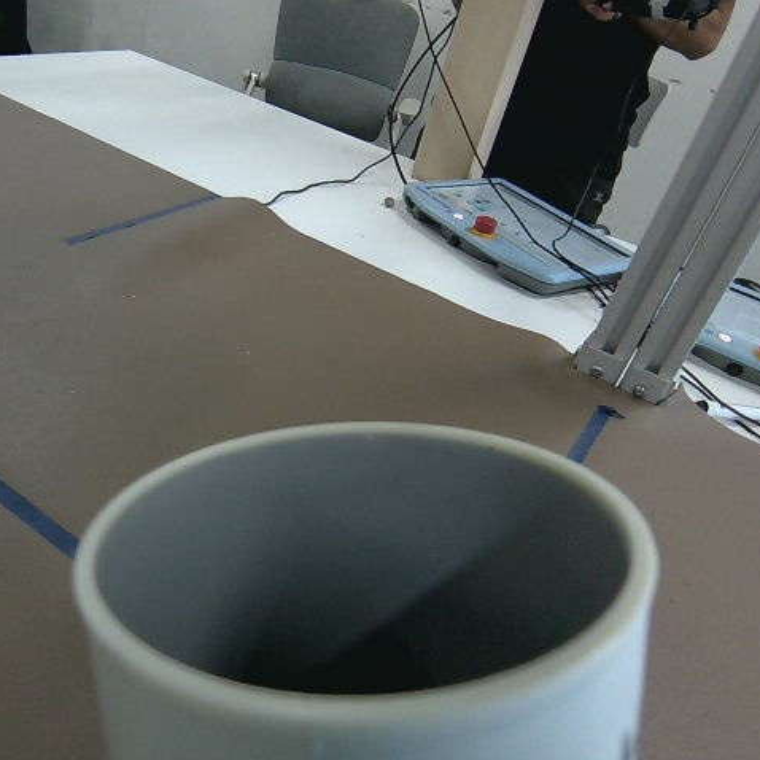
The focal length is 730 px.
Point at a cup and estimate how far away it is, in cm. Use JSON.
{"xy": [344, 590], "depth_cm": 15.0}
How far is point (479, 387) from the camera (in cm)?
52.1
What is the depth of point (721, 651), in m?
0.359
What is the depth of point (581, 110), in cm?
135.3
